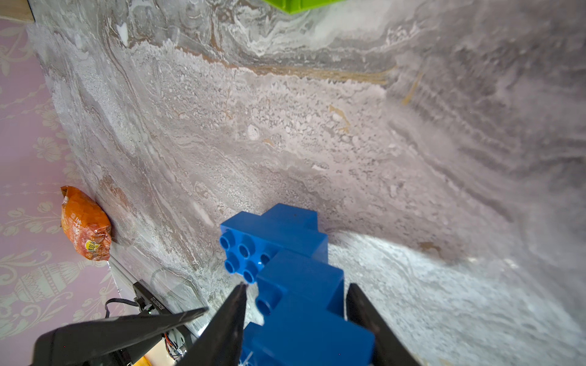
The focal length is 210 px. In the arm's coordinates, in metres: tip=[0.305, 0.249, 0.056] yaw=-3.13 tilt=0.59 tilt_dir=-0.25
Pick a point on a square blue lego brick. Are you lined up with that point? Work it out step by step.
Square blue lego brick: pixel (294, 273)
Where the gripper would land: (333, 243)
Offset right in the picture ≈ 0.001 m
Offset up in the picture ≈ 0.015 m, ignoring height (the point only appears below the landing spot because of the viewpoint)
Picture right, in the arm's axes = (cos(yaw), sin(yaw)) = (cos(-3.13), sin(-3.13)) = (-1.000, -0.012)
Picture up, in the arm's axes = (-sin(yaw), cos(yaw)) = (0.012, -1.000)
Move = offset right * picture right + offset up * picture up = 0.001 * (-1.000, -0.012) + 0.015 * (0.012, -1.000) = (-0.001, -0.015) m
Target = tip + move = (0.305, 0.249) + (-0.001, -0.015) = (0.304, 0.234) m
Distance to move = sqrt((-0.001)^2 + (-0.015)^2) = 0.015 m
Lined up (within 0.02 m)? 0.015 < 0.02, so yes
